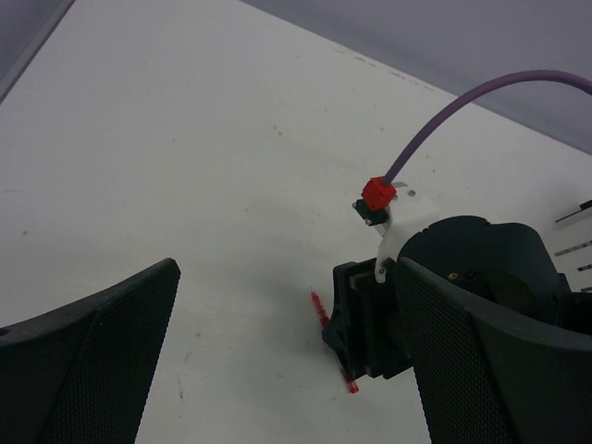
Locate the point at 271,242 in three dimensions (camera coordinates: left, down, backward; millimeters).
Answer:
(36, 21, -430)

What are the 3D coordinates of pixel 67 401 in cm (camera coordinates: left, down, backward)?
(5.3, 4.0, -8.0)

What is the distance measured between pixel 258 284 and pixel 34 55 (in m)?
0.380

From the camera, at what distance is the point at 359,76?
618 mm

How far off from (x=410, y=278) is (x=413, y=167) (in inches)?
18.63

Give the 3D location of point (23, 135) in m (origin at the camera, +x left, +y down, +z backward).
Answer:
(0.295, -0.095, -0.379)

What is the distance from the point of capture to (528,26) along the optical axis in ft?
1.984

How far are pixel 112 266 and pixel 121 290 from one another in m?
0.284

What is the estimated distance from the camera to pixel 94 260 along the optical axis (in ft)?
1.162

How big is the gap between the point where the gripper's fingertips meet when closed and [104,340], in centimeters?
7.0

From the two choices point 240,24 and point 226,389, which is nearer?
point 226,389

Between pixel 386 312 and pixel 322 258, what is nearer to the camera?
pixel 386 312

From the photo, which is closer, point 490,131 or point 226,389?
point 226,389

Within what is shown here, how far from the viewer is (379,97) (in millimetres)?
614

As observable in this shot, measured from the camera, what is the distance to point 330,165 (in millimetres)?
512

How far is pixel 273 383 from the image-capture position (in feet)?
1.201

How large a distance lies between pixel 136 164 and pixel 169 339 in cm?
20.1

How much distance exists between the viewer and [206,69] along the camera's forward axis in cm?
50.5

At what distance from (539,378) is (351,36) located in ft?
2.293

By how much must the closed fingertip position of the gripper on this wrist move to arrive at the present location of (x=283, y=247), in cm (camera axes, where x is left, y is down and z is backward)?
(1.4, 0.3, -28.5)

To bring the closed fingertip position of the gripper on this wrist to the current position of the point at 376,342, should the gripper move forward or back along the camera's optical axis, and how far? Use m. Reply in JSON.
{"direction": "forward", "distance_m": 0.133}

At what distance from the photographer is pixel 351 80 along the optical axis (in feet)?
1.994

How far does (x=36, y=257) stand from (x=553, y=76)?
0.446 meters

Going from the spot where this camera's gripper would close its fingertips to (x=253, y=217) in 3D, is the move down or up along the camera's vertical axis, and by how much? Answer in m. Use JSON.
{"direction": "up", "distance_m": 0.033}

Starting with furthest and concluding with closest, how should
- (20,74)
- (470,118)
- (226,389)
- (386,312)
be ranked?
(470,118), (20,74), (226,389), (386,312)

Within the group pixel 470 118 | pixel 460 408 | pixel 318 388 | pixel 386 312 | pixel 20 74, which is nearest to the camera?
pixel 460 408

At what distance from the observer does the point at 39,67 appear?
417 mm
